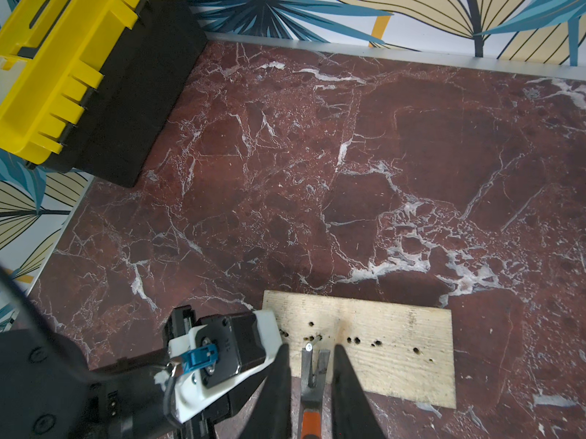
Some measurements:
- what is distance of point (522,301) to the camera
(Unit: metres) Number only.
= 0.245
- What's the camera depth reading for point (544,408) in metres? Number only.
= 0.221
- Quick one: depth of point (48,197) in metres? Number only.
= 0.540
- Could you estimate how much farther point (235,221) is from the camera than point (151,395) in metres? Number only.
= 0.202
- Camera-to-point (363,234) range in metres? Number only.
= 0.317
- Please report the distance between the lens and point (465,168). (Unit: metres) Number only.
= 0.296
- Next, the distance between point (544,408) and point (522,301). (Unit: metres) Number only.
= 0.090
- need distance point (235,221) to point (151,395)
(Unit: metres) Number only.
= 0.233
